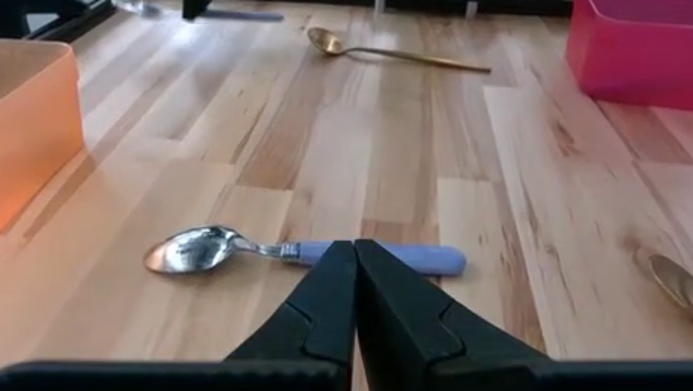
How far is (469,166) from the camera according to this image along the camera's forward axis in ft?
1.092

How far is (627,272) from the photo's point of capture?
262 millimetres

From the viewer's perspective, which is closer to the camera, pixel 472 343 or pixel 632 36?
pixel 472 343

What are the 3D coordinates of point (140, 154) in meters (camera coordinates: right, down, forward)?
(-0.144, -0.029, 0.329)

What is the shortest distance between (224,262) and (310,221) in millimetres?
55

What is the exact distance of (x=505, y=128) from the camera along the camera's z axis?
37.3 centimetres

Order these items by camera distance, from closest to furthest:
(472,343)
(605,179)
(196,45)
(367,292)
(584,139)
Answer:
1. (472,343)
2. (367,292)
3. (605,179)
4. (584,139)
5. (196,45)

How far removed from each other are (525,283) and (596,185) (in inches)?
4.34

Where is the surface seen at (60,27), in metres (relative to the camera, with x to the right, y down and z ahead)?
(-0.290, -0.170, 0.467)

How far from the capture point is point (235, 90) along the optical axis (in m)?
0.408

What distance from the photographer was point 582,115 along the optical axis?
0.394 meters

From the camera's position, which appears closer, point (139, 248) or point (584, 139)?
point (139, 248)

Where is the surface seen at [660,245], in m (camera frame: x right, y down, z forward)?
(0.172, 0.028, 0.280)

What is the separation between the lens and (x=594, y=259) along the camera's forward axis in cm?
26.9

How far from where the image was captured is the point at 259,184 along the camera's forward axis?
30.7 centimetres

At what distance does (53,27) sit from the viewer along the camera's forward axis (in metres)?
0.468

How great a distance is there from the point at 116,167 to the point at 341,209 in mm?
155

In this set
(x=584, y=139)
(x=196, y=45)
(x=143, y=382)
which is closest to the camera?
(x=143, y=382)

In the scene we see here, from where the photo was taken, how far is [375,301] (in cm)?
8.3

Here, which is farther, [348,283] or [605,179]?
[605,179]

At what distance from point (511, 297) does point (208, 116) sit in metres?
0.252

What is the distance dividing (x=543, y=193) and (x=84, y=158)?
303mm

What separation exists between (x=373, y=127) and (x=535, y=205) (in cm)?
12.8
